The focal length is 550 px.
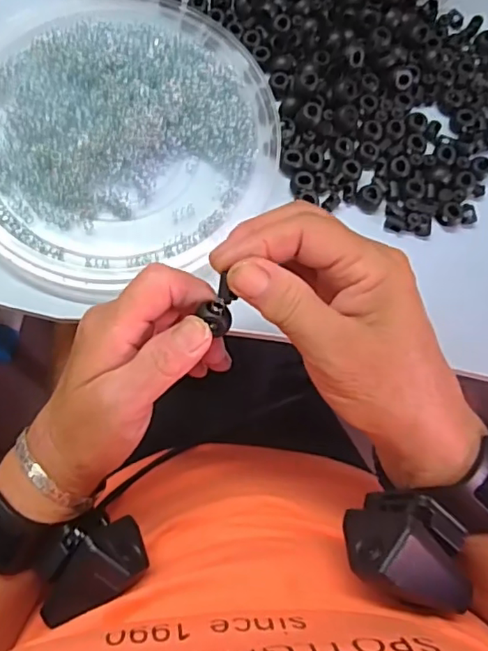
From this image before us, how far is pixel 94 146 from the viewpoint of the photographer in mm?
381

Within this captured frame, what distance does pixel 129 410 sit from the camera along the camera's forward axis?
24.9cm

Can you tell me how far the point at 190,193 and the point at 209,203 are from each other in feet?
0.05

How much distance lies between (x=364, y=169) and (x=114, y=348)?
0.849ft

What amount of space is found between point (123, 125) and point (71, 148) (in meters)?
0.04

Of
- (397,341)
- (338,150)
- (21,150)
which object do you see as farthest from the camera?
(338,150)

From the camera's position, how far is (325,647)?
222 mm

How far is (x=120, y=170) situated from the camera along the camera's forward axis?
15.19 inches

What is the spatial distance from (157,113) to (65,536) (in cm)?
28.3

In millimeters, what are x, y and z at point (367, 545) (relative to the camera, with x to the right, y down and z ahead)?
(53, 97, 258)

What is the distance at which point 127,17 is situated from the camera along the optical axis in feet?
1.38

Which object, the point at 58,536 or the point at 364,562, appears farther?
the point at 58,536

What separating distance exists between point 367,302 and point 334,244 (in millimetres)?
29

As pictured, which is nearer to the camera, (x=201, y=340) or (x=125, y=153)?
(x=201, y=340)

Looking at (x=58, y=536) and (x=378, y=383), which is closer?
(x=378, y=383)

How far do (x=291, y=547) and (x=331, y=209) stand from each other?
23.6 cm

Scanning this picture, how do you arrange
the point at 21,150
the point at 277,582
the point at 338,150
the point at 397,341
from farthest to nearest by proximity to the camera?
the point at 338,150 → the point at 21,150 → the point at 277,582 → the point at 397,341

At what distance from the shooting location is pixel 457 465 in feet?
0.87

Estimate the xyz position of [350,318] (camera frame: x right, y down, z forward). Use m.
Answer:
(0.044, -0.003, 0.249)

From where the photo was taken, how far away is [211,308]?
0.872 feet

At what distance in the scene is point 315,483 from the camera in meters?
0.36

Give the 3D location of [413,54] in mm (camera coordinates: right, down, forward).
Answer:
(128, -211, 446)

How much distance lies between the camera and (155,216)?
15.41 inches
